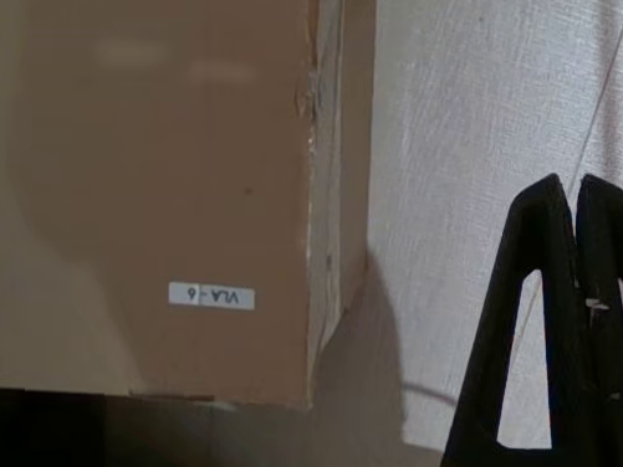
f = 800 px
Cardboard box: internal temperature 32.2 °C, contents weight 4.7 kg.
Depth estimate for the small white label at (x=210, y=296), please. Answer in a sentence.
Answer: I'd estimate 40 centimeters.
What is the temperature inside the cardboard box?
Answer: The temperature inside the cardboard box is 32.2 °C.
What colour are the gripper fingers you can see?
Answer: Black
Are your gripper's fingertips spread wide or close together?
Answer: Close together
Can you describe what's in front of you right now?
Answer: A large cardboard box with a small printed sticker on it takes up the left side of my view, resting on a pale, lightly textured surface. My gripper fingers reach in from the right, and shadows fall across the box and the surface beside it.
